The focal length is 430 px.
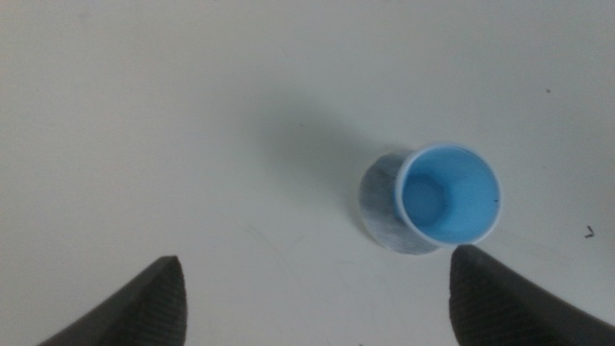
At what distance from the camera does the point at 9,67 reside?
372 millimetres

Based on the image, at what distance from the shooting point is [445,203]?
1.143 ft

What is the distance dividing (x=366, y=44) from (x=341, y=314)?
23.2 centimetres

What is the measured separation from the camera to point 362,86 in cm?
37.9

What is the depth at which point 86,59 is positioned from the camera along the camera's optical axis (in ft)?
1.23

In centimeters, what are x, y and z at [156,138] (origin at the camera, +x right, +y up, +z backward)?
(-13.2, 3.1, -36.9)

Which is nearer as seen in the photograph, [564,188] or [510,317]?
[510,317]

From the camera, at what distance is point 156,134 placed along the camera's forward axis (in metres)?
0.37

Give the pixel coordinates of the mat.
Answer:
[381, 204]

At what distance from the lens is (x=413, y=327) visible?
34.9cm

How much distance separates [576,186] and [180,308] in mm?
363

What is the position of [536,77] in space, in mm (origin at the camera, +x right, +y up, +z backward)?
(198, 86, -385)

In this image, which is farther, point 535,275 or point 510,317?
point 535,275

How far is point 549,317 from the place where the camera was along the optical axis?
8.0cm

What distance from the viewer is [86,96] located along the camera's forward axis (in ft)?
1.22

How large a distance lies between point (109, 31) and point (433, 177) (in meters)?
0.30

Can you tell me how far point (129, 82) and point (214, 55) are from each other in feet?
0.25

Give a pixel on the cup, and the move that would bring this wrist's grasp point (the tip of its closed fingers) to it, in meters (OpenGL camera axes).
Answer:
(449, 193), offset (0.104, 0.014, -0.223)

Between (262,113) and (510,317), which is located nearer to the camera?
(510,317)
